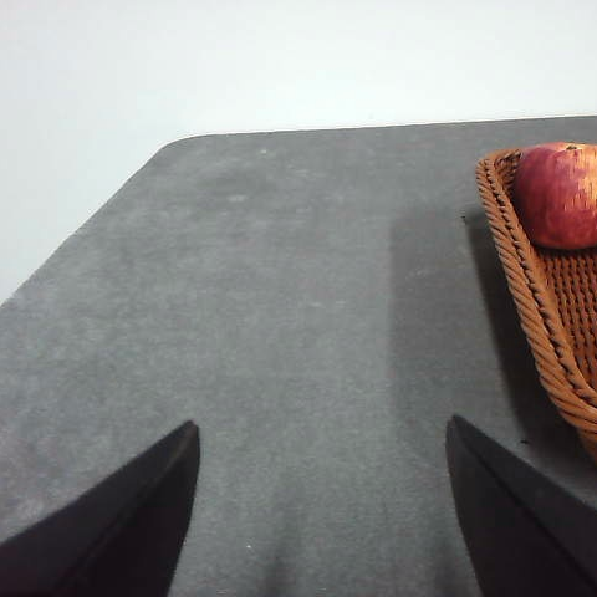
In which direction and by how much should the end effector translate sideways to align with the red-yellow apple, in millimetres? Format: JSON Positive means right.
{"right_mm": 151}
Along the approach direction, how far is the red-yellow apple past the fingertips, in millimetres? Format: JSON
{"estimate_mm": 249}
How far above or below the gripper's pointing line does the red-yellow apple sit in the in-hand camera, in millimetres? Format: JSON Count down as positive.
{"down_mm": -8}
Q: lateral offset of the brown wicker basket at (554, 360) from the end effector's fingertips. In millimetres, please. Format: JSON Count right as positive.
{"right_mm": 89}
